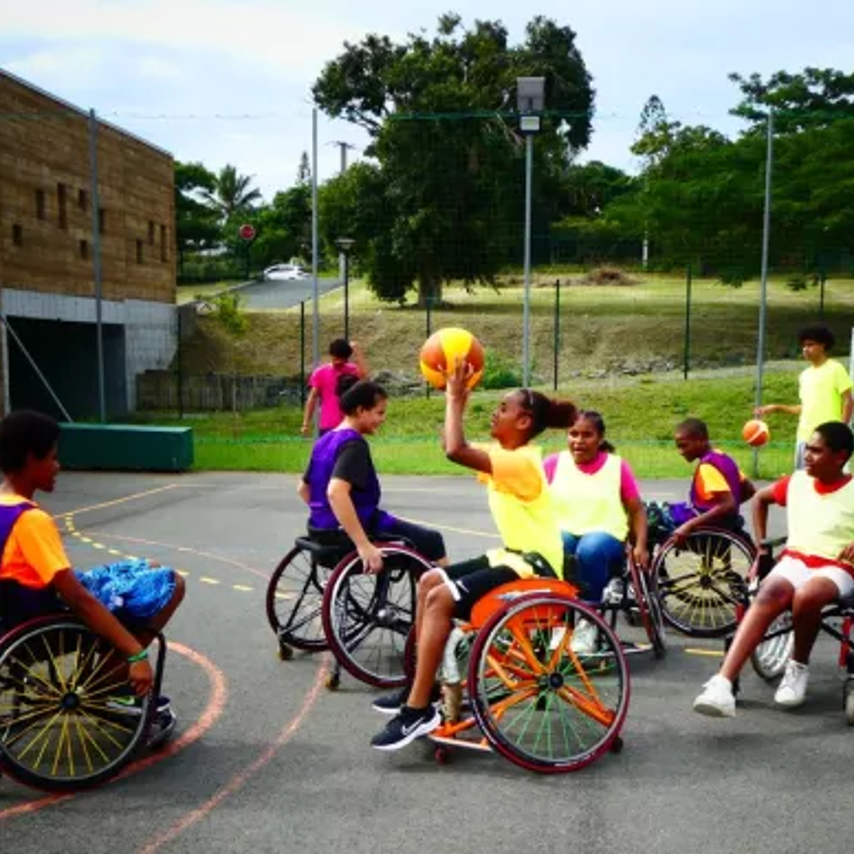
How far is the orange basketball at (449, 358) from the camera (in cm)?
393.2
